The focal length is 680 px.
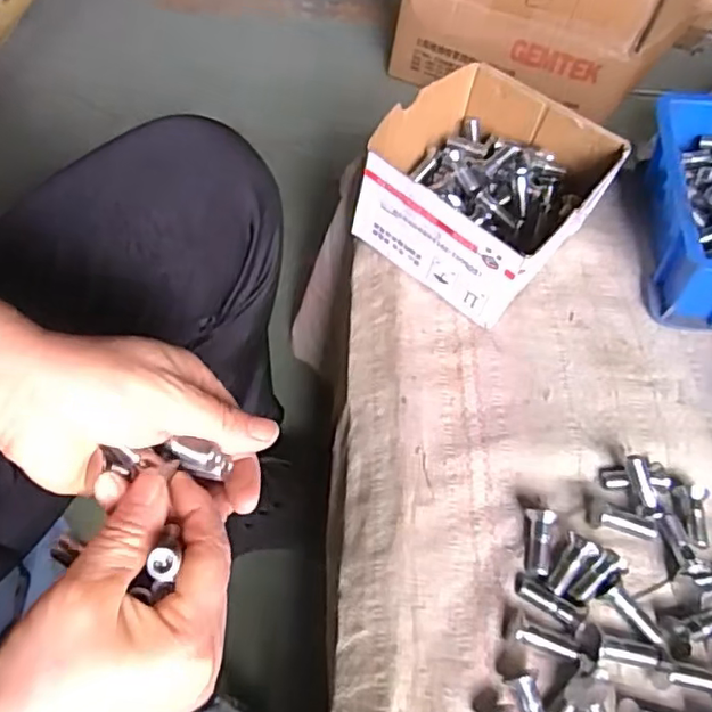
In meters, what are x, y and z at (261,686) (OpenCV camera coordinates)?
(-0.088, 0.293, 0.635)

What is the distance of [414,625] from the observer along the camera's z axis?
0.382 meters

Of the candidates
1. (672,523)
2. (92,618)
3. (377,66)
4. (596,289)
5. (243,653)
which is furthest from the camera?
(377,66)

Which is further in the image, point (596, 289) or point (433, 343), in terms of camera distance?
point (596, 289)

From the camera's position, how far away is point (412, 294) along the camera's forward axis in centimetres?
49.9

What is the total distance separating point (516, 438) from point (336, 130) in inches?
29.19

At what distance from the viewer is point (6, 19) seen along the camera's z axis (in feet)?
3.603

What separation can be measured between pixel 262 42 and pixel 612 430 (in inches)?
37.63

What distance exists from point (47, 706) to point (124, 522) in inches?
2.48

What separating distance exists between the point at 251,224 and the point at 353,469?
168mm

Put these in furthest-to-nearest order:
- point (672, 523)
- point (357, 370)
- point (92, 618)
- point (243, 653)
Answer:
point (243, 653) > point (357, 370) > point (672, 523) > point (92, 618)

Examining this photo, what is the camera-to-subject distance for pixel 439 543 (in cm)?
40.6

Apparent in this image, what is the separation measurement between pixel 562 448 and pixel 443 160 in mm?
227

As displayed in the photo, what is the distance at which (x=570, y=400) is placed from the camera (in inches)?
18.56

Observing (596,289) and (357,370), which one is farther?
(596,289)

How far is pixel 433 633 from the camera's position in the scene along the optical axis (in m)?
0.385

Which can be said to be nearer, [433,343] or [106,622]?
[106,622]

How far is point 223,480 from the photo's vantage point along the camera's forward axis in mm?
300

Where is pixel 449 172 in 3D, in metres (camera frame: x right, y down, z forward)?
(0.069, -0.141, 0.516)

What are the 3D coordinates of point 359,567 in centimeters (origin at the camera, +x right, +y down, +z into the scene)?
(0.0, 11.9, 40.5)

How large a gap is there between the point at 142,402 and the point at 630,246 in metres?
0.432

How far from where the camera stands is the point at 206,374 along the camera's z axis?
30.5 cm

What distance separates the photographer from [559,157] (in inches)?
20.48
